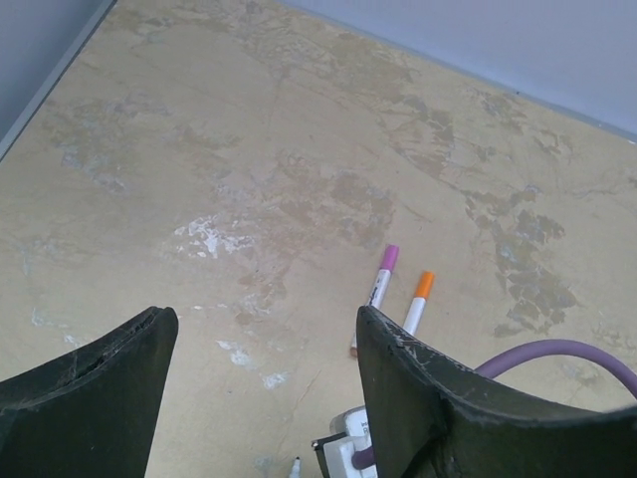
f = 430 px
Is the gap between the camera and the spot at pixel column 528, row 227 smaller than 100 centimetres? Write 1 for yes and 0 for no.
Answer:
1
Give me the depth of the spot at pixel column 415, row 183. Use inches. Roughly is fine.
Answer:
20 inches
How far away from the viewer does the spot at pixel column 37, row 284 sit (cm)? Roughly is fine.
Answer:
36 centimetres
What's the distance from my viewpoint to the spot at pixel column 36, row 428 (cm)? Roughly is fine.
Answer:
6 centimetres
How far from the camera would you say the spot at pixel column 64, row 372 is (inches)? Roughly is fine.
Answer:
3 inches
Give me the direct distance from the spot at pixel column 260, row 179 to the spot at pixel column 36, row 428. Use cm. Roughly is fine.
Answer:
41 centimetres
